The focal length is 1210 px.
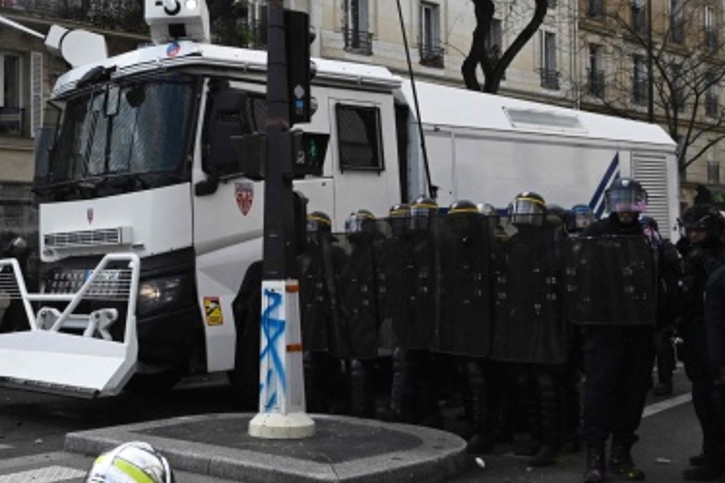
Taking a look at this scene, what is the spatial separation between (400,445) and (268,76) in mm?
2651

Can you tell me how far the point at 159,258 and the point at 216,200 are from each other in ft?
2.36

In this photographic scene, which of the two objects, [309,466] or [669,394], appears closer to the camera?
[309,466]

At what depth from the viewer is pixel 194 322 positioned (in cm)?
1001

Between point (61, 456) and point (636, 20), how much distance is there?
36.1 metres

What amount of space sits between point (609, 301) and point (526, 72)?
33617mm

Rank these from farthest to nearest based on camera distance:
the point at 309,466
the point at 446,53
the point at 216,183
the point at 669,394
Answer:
1. the point at 446,53
2. the point at 669,394
3. the point at 216,183
4. the point at 309,466

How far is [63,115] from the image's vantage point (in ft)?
36.5

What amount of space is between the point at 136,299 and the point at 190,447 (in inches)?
72.8

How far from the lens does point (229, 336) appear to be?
10.4m

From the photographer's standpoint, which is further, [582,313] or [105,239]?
[105,239]

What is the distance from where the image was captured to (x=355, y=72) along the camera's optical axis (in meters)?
11.7

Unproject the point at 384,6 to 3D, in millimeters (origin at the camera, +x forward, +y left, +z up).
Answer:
(35130, -645, 6807)

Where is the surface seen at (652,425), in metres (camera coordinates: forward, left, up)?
(10.96, -2.46, -1.56)

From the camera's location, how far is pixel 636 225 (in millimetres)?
8813

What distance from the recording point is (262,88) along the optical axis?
10.6 m

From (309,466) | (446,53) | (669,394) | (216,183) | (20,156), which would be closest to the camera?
(309,466)

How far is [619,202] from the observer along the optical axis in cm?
867

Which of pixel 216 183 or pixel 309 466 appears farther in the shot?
pixel 216 183

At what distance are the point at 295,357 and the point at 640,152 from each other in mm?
9417

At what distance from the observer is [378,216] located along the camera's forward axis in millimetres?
11955

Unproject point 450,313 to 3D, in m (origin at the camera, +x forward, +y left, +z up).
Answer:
(9.34, -0.65, -0.53)

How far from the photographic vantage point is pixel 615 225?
29.0ft
